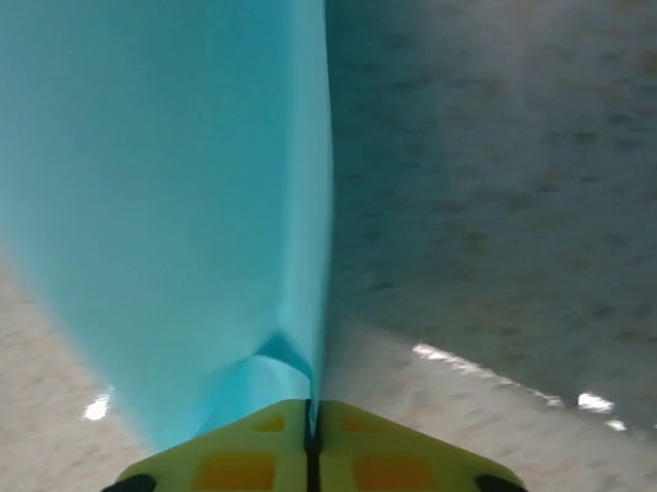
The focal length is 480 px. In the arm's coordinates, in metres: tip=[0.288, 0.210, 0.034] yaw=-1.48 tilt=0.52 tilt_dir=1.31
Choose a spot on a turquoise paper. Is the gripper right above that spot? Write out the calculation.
Turquoise paper: pixel (125, 101)
Going straight down, the gripper lands at: (366, 361)
Offset right in the picture ≈ -0.073 m
Offset up in the picture ≈ 0.061 m
Picture right, in the arm's axes = (cos(yaw), sin(yaw)) = (cos(-1.48), sin(-1.48)) = (0.091, -0.996)
Picture up, in the arm's axes = (-sin(yaw), cos(yaw)) = (0.996, 0.091)
Move = offset right × picture right + offset up × picture up = -0.073 × (0.091, -0.996) + 0.061 × (0.996, 0.091) = (0.054, 0.078) m
Goal = tip + move = (0.288, 0.210) + (0.054, 0.078) = (0.342, 0.288) m
Distance to move = √(0.054² + 0.078²) = 0.095 m
Lined up (within 0.02 m)? 0.095 ≥ 0.02, so no
